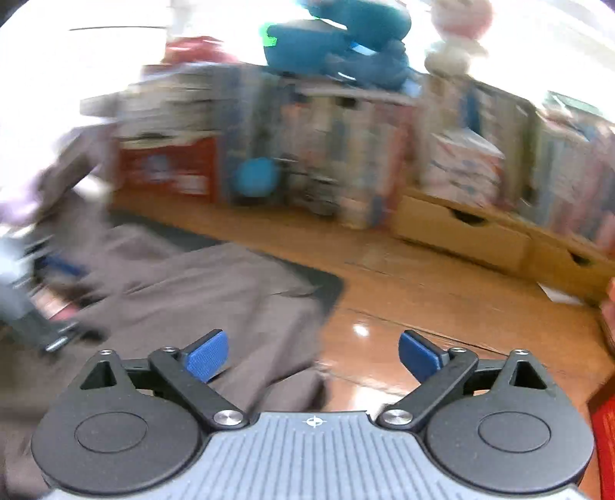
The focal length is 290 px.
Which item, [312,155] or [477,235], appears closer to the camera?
[477,235]

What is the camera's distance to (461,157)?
0.378 m

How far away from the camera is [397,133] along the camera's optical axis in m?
0.423

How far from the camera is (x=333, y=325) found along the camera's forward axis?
0.318 meters

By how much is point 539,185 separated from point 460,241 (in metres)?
0.188

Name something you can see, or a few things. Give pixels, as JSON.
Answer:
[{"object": "red box", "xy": [604, 431]}, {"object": "shirt", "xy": [192, 300]}]

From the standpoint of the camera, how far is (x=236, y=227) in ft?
1.631

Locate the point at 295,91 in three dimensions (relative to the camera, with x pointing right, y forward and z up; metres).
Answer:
(-0.035, 0.451, 0.321)

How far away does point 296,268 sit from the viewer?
404mm

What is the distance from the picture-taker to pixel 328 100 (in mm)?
446

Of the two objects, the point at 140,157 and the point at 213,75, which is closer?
the point at 213,75

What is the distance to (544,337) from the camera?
1.012 ft

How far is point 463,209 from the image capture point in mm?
415

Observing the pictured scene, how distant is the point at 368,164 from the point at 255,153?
0.710 feet

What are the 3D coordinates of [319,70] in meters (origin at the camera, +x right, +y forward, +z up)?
(0.010, 0.426, 0.354)

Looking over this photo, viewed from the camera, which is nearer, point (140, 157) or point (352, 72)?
point (352, 72)

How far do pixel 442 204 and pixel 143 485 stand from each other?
0.480 metres

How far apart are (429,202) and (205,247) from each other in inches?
14.52
